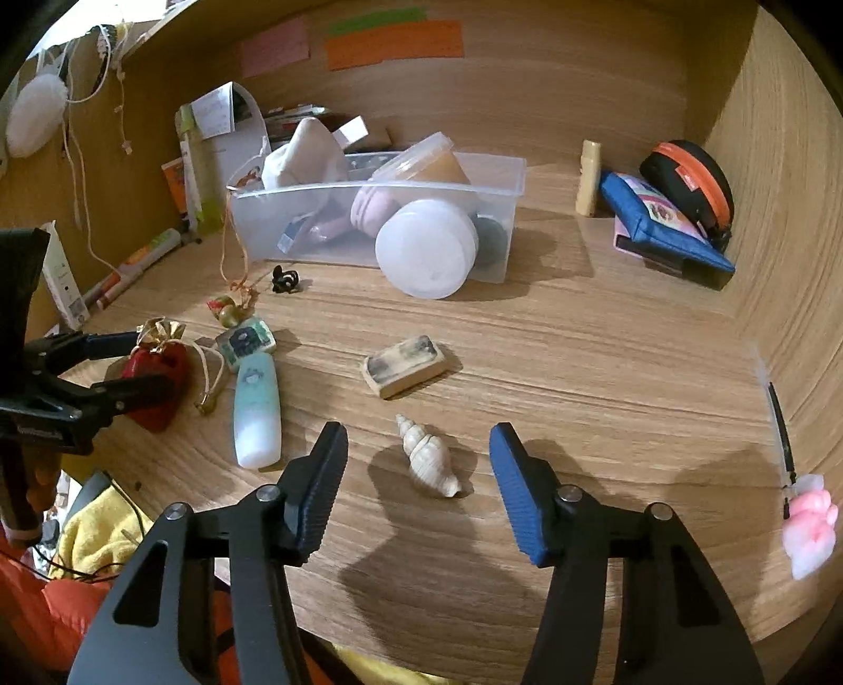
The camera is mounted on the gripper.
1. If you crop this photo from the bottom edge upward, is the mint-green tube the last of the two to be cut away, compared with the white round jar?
no
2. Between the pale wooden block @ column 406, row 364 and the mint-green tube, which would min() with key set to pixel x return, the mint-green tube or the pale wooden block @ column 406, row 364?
the mint-green tube
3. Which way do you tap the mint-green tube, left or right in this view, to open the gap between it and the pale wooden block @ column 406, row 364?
left
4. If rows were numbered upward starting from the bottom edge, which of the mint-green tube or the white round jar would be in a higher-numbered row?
the white round jar
